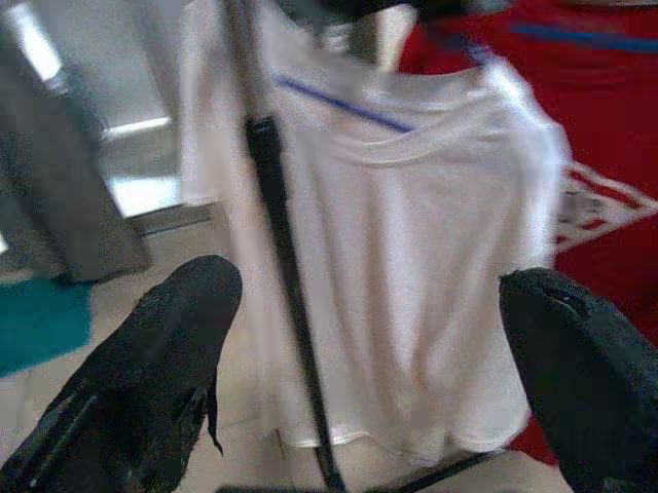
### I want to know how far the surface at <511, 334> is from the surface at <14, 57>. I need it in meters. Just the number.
1.063

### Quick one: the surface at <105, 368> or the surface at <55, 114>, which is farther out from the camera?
surface at <55, 114>

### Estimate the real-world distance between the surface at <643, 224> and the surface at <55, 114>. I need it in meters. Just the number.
1.043

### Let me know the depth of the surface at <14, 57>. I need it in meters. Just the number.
0.822

